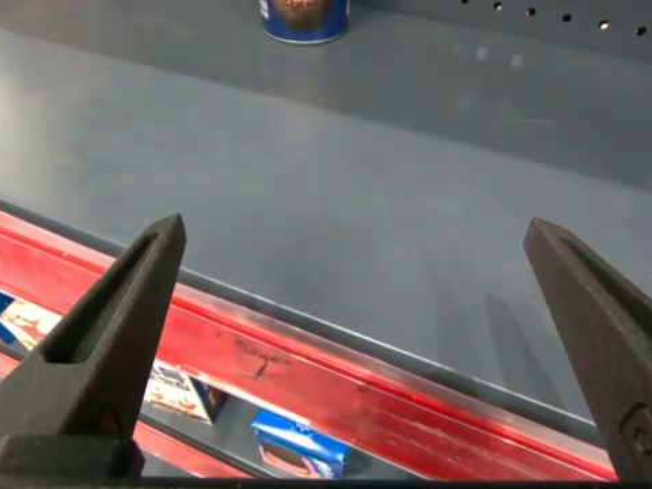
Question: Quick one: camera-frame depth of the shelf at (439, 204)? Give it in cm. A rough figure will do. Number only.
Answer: 20

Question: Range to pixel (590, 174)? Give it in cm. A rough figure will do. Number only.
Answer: 21

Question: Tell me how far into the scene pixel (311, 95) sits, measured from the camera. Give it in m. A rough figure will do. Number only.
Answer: 0.24

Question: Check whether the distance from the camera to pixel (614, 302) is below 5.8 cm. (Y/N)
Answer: N.

